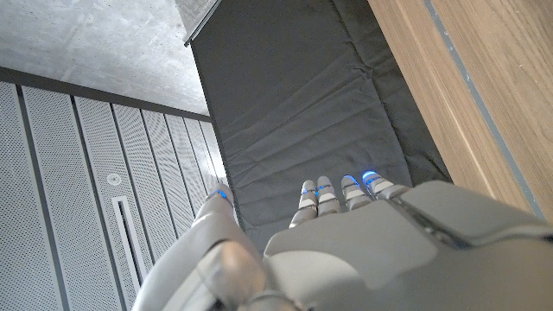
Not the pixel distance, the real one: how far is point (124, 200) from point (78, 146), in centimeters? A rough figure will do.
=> They're about 37 cm apart.
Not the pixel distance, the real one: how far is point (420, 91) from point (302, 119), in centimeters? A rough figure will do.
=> They're about 41 cm apart.
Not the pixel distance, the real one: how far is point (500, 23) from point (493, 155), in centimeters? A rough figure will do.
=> They're about 20 cm apart.
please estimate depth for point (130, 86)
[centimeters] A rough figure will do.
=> Around 139 cm.
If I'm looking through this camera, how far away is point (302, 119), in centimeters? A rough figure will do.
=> I'd say 81 cm.
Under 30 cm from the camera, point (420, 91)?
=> No
